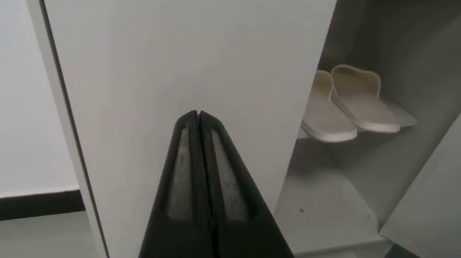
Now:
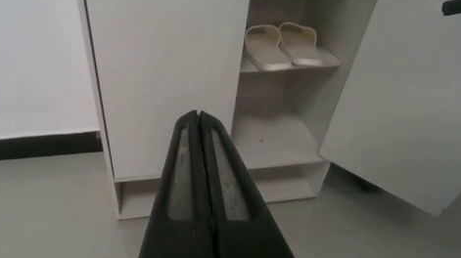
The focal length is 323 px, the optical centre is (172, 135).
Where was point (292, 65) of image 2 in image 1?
[358, 132]
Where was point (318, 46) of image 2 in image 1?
[383, 97]
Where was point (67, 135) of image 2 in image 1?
[54, 194]
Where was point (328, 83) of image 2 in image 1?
[395, 144]
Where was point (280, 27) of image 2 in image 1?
[332, 72]
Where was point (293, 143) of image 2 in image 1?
[342, 214]
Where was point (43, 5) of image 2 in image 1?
[14, 45]
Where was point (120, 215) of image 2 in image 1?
out of view
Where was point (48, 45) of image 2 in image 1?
[24, 93]
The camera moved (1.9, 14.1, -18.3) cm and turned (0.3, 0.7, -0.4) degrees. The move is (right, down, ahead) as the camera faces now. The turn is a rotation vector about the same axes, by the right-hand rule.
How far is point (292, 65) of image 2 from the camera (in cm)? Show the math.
Match in image 1: (358, 132)
Lens distortion: small
Without the rotation = (358, 132) rotated by (-0.3, -0.7, 0.4) degrees = (353, 135)
Shift in y = 135 - 65 = 70 px
Pixels from centre = 135 - 135 = 0 px
Depth = (focal length · move down - pixels from centre · move ahead) / shift = (323 · 14.1 - 0 · (-18.3)) / 70 = (4554.3 - 0) / 70 = 4554.3 / 70 = 65.1 cm
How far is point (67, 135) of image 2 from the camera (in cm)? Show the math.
Match in image 1: (54, 194)
Lens distortion: small
Without the rotation = (54, 194) rotated by (-0.3, -0.7, 0.4) degrees = (49, 195)
Shift in y = 195 - 135 = 60 px
Pixels from centre = 195 - 135 = 60 px
Depth = (focal length · move down - pixels from centre · move ahead) / shift = (323 · 14.1 - 60 · (-18.3)) / 60 = (4554.3 - (-1098)) / 60 = 5652.3 / 60 = 94.2 cm
